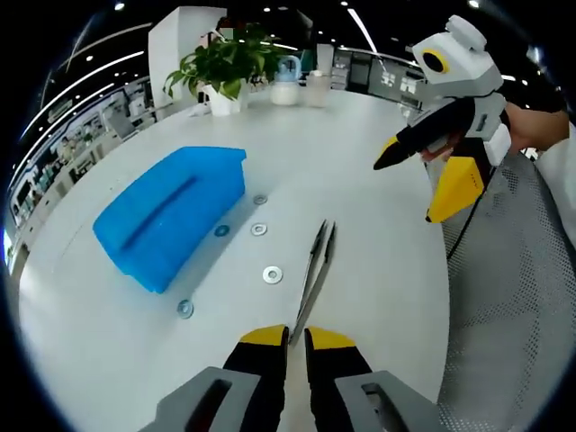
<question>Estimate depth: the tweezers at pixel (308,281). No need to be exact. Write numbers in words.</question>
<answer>six inches</answer>
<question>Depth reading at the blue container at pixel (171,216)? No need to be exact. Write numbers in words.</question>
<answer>five inches</answer>
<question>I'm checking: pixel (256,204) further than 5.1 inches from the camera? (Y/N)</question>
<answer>Y</answer>
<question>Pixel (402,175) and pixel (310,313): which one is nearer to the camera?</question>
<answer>pixel (310,313)</answer>
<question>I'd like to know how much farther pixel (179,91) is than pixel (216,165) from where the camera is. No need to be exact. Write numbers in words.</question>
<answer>fifty-seven inches</answer>
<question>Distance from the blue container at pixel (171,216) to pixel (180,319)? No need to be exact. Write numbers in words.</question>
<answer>three inches</answer>
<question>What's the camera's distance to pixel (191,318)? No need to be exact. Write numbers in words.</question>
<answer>five inches</answer>
